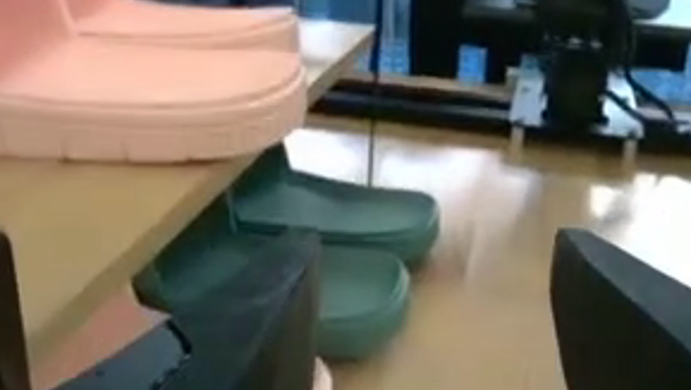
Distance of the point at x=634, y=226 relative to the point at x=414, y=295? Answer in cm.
roughly 21.2 cm
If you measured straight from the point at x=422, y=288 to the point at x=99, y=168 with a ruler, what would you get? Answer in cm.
roughly 26.3 cm
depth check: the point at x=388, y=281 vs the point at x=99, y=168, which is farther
the point at x=388, y=281
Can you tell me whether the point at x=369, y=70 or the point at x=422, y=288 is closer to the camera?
the point at x=422, y=288
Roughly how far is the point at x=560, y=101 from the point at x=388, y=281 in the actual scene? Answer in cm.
roughly 37.2 cm
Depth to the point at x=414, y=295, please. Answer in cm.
roughly 51.3 cm
